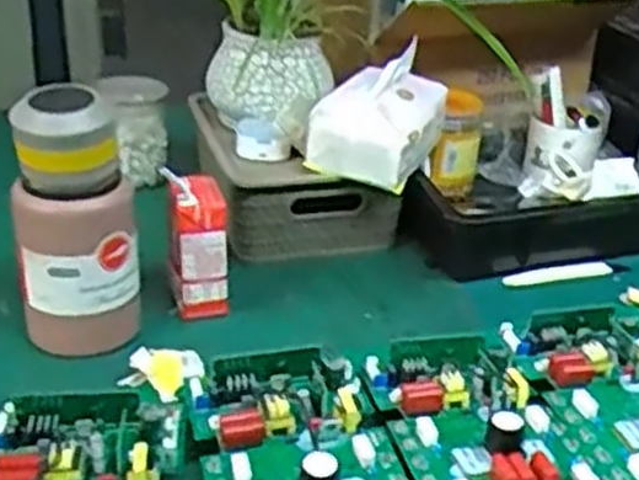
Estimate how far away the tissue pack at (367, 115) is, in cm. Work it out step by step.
Edge pixels: (307, 168), (443, 84)
Physical span ≈ 15.6 cm
Span in the image = √((443 - 307)² + (168 - 84)²) = 160 px
Focal length ≈ 950 px
Depth = focal length × physical span / span in the image = 950 × 15.6 / 160 = 92.6 cm
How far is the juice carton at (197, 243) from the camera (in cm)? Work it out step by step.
Edge pixels: (191, 175), (205, 318)
Physical span ≈ 12.3 cm
Span in the image = √((205 - 191)² + (318 - 175)²) = 144 px
Depth = focal length × physical span / span in the image = 950 × 12.3 / 144 = 81.1 cm
